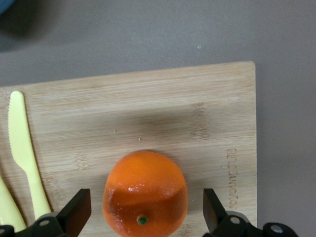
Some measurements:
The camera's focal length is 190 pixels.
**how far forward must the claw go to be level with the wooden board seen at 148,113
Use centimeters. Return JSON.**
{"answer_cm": 2.7}

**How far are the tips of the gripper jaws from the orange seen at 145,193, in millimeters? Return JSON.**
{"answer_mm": 19}

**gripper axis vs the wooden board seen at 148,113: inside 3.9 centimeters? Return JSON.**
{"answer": false}

